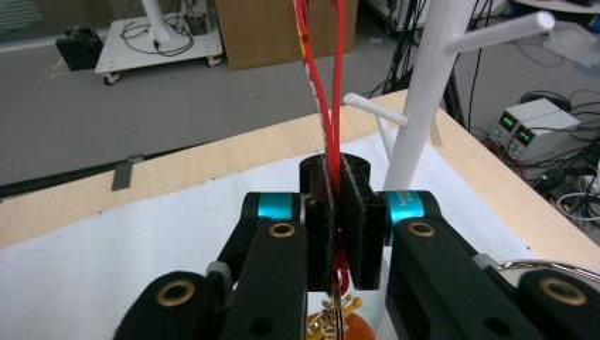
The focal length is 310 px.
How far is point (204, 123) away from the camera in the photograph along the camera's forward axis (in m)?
1.393

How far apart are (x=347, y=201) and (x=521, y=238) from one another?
0.926 ft

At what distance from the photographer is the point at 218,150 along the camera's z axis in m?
0.408

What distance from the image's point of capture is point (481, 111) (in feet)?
4.771

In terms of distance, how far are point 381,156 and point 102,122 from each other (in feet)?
4.829

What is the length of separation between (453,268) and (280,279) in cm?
3.2

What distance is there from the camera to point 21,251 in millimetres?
300

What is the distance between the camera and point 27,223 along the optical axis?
1.120ft

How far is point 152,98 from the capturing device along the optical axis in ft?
5.043

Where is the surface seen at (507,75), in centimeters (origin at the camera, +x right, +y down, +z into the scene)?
(111.6, -50.4, 164.1)

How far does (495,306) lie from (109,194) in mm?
408

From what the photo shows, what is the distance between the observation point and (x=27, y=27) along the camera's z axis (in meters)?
1.942

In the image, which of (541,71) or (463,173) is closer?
(463,173)

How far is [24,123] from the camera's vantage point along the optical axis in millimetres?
1435

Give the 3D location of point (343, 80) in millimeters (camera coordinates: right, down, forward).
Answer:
(237, -487, 1676)

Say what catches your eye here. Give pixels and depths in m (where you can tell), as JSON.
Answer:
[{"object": "red strap", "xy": [337, 82]}, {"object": "white peg stand", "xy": [430, 91], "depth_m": 0.179}]

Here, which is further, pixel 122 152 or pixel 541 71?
pixel 541 71

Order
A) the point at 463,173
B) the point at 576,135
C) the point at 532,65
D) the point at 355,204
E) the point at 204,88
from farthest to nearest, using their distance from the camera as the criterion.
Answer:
the point at 532,65 → the point at 204,88 → the point at 576,135 → the point at 463,173 → the point at 355,204
